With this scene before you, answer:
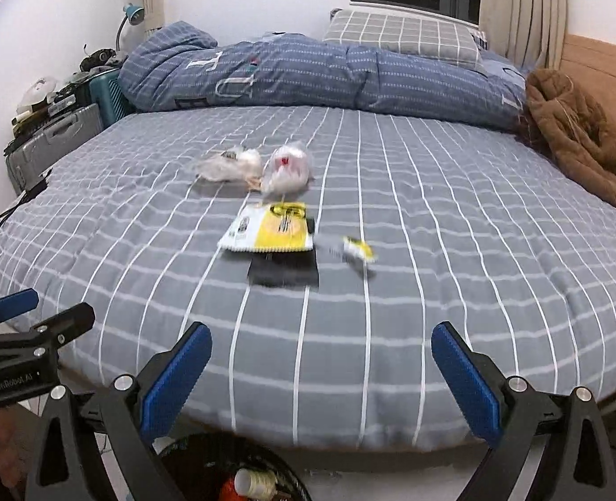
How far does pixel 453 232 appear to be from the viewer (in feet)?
0.968

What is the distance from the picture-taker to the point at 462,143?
22.97 inches

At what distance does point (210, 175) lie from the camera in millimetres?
350

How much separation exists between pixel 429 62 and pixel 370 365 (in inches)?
36.13

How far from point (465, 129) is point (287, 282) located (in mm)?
811

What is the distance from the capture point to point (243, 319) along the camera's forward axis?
203mm

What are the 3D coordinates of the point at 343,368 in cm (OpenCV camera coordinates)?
(2.5, 8.3, 18.0)

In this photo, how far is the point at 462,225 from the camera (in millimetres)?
306

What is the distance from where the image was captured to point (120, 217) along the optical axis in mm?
314

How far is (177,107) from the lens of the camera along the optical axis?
2.885ft

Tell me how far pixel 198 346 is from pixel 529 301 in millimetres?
291

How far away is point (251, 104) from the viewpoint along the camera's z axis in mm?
824

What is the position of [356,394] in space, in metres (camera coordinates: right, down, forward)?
(0.033, 0.102, 0.173)

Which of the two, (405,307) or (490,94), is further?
(490,94)

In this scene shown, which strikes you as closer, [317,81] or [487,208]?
[487,208]

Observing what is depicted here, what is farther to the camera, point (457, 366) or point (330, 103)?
point (330, 103)

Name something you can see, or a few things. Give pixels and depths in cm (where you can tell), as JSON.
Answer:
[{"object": "crumpled clear bag", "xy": [229, 166]}, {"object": "grey checked bed", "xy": [451, 249], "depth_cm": 27.2}, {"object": "black-lined bin", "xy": [238, 494]}, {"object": "white wad", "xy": [286, 171], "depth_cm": 32.3}, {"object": "yellow-and-white packet", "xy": [270, 228], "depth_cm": 26.7}, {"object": "checked pillow", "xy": [401, 34], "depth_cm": 74.8}]

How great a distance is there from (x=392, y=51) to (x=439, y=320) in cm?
95.3
